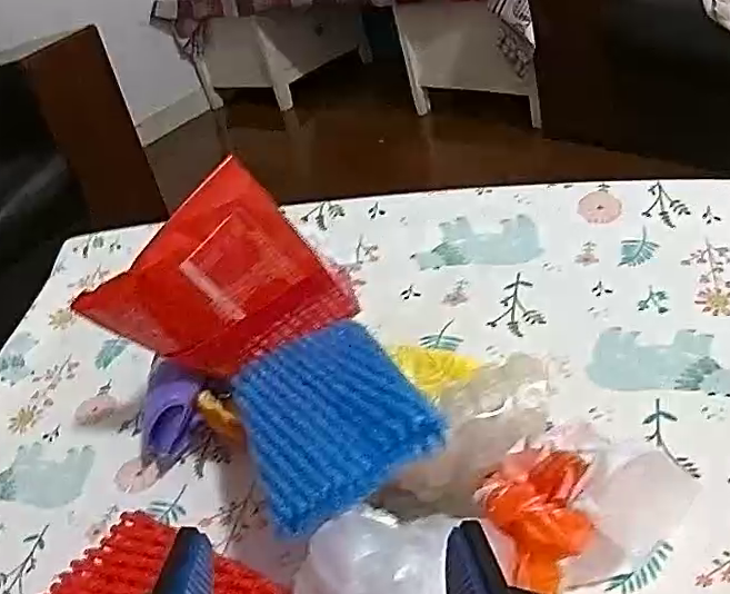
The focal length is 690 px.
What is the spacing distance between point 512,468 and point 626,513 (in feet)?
0.118

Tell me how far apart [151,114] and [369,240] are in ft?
6.664

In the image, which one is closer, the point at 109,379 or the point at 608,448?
the point at 608,448

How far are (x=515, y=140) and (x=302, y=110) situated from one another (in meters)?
0.764

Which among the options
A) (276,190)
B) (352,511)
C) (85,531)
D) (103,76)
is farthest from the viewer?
(276,190)

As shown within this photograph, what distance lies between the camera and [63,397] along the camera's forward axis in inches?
12.89

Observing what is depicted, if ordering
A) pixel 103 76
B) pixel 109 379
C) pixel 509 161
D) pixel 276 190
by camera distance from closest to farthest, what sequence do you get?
pixel 109 379
pixel 103 76
pixel 509 161
pixel 276 190

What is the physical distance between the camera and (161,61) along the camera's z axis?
2.150 metres

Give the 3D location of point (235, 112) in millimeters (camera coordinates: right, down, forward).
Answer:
(-430, -626, 2226)

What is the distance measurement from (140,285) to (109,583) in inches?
4.08

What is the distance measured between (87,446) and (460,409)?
18.0cm

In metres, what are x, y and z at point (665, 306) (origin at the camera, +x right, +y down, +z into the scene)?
(0.133, 0.002, 0.283)

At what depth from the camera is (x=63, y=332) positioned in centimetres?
37.6

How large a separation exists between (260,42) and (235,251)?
6.417 ft

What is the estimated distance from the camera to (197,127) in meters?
2.212

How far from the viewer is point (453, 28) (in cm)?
158.8

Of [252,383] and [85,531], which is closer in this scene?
[252,383]

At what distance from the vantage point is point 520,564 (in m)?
0.173

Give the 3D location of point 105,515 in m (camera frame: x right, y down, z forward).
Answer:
(-0.107, 0.089, 0.257)

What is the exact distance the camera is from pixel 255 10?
188.9 cm

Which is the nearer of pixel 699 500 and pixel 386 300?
pixel 699 500

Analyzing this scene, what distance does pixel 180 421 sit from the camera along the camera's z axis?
0.251m

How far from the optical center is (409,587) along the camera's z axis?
0.148 m
